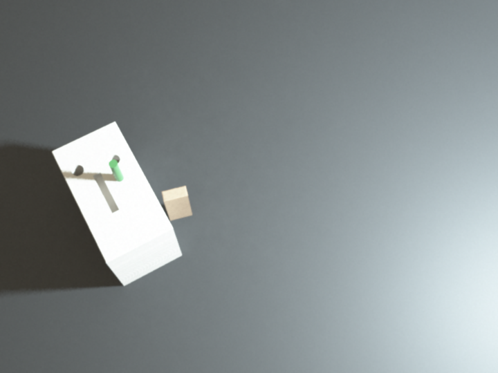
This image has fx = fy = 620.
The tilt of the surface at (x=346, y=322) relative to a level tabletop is 0 degrees.
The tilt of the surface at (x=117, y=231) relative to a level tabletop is 0 degrees.
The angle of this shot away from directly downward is 22 degrees.
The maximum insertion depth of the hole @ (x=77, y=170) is 1.6 centimeters.
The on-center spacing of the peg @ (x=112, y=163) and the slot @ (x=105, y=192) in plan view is 1.6 centimeters.
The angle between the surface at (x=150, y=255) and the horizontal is 90 degrees.
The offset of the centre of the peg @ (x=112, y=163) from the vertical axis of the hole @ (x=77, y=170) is 3.6 centimeters.
